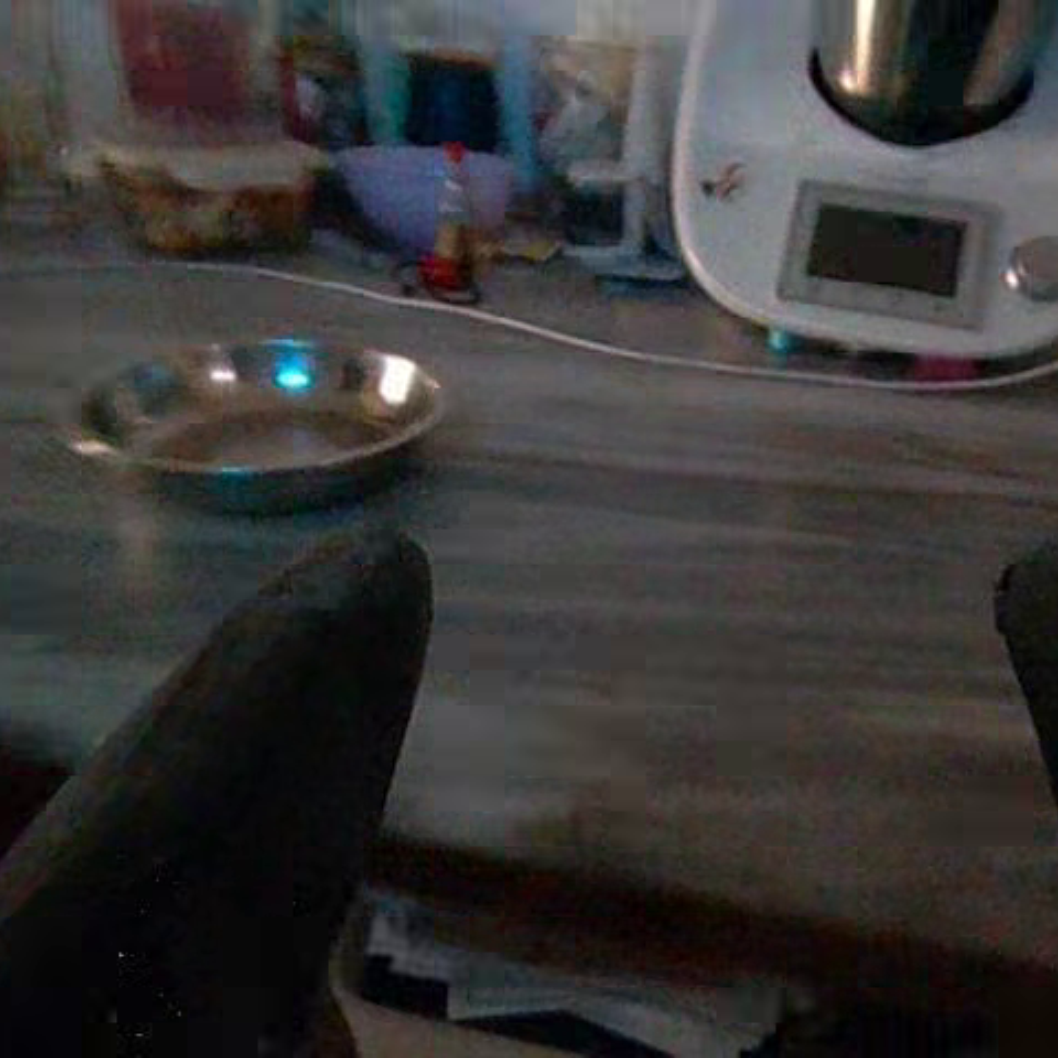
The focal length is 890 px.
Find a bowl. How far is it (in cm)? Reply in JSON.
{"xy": [289, 424], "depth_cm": 38.5}
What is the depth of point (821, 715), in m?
0.241
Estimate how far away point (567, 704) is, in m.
0.240
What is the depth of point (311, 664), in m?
0.072
